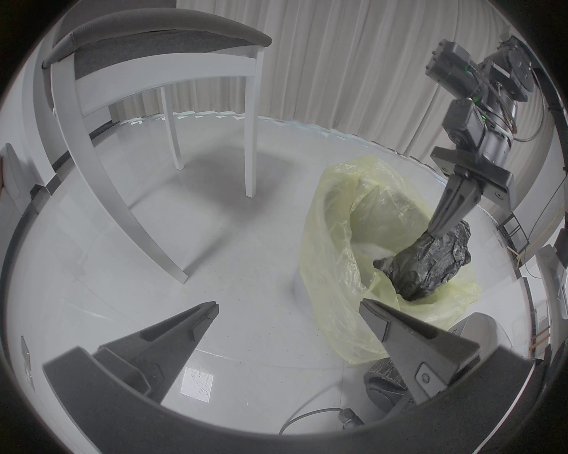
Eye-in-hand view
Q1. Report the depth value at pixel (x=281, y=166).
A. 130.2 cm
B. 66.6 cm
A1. B. 66.6 cm

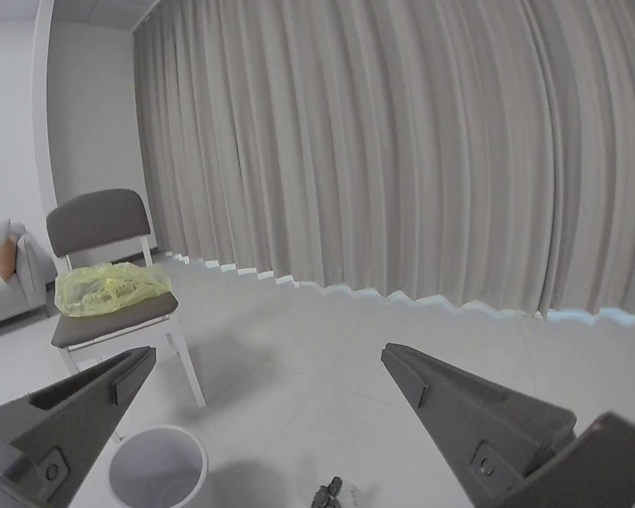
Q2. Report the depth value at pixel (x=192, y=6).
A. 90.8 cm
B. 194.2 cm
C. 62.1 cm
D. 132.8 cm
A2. D. 132.8 cm

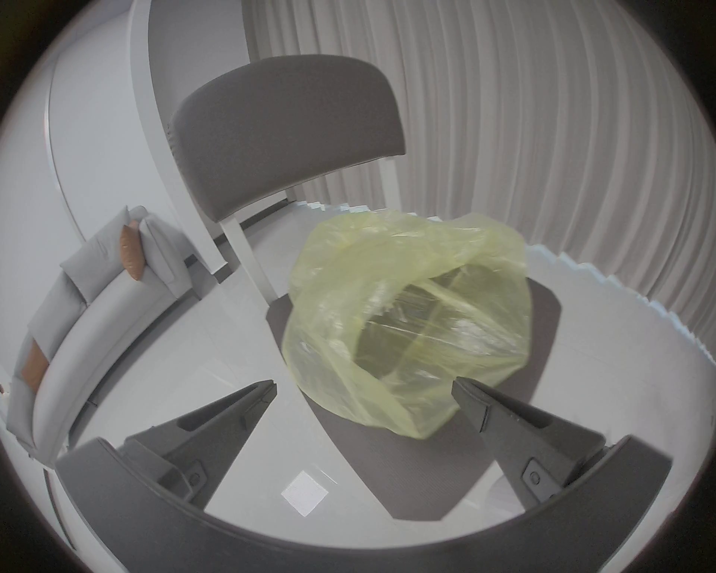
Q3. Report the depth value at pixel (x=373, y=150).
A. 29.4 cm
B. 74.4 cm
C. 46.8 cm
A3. A. 29.4 cm

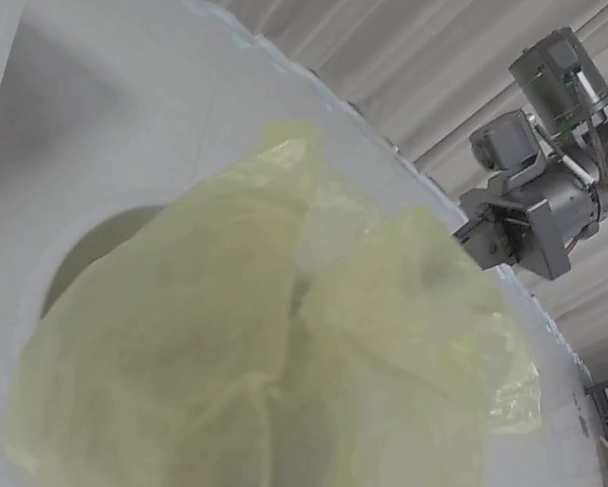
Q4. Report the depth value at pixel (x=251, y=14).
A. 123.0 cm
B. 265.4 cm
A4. A. 123.0 cm

